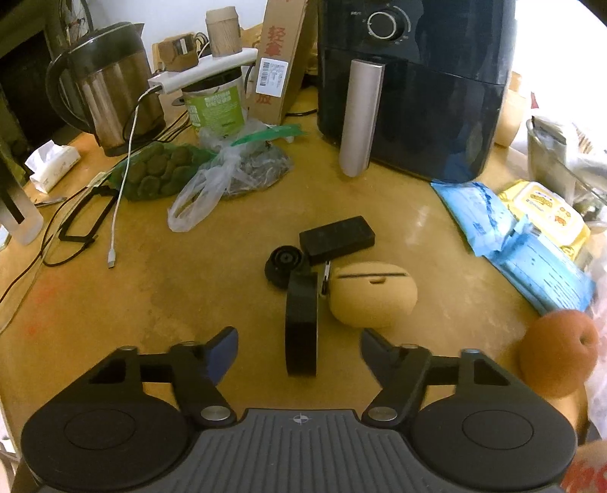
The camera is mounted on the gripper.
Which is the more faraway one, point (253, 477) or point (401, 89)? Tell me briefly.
Looks like point (401, 89).
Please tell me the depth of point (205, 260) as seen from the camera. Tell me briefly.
Maybe 27.7 centimetres.
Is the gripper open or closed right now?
It's open.
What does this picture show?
It shows a robot gripper over a cluttered tan table with small black objects, a rounded tan item, packs, bags, a kettle and a large dark kitchen appliance.
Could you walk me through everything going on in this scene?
A dark gripper reaches in from the bottom over a cluttered tan tabletop, with a black upright object, a small black block, a round black piece and a rounded tan item with a dark slit in front of it. Behind them are a large dark appliance with a knob and a silver handle, an electric kettle, a power strip with cables, a cardboard box and some plastic bags. On the right are blue and yellow packs, a round brownish fruit and a clear container.
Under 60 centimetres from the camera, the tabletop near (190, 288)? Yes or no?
yes
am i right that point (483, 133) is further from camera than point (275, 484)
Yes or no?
yes
